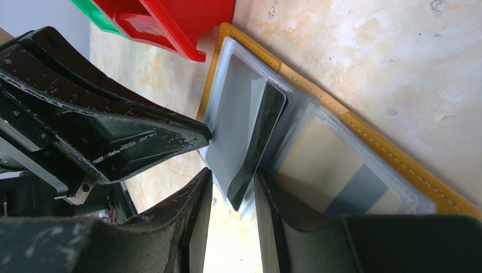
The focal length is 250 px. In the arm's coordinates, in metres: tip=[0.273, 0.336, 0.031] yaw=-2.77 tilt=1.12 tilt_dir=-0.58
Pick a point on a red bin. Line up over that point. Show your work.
Red bin: pixel (166, 24)
Going straight down, the gripper lands at: (240, 171)
Offset right in the picture ≈ -0.014 m
Offset up in the picture ≈ 0.083 m
Picture right, in the arm's axes = (cos(yaw), sin(yaw)) = (cos(-2.77), sin(-2.77)) = (-0.932, -0.363)
Picture up, in the arm's axes = (-sin(yaw), cos(yaw)) = (0.363, -0.932)
Move = offset right * picture right + offset up * picture up = -0.014 * (-0.932, -0.363) + 0.083 * (0.363, -0.932) = (0.043, -0.072) m
Goal = tip + move = (0.273, 0.336) + (0.043, -0.072) = (0.316, 0.264) m
Distance to move = sqrt(0.043^2 + (-0.072)^2) = 0.084 m
Lined up already (within 0.02 m)? 0.084 >= 0.02, so no
